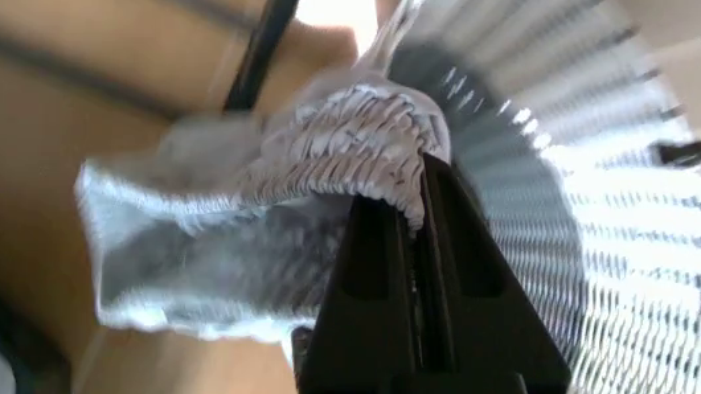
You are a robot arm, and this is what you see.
* **camera-to-point at (126, 146) distance:** 24 in.
* **lens-to-point at (15, 21) distance:** 22 in.
* **the point at (80, 87) camera depth:** 23 in.
* **the point at (11, 169) camera depth:** 23 in.
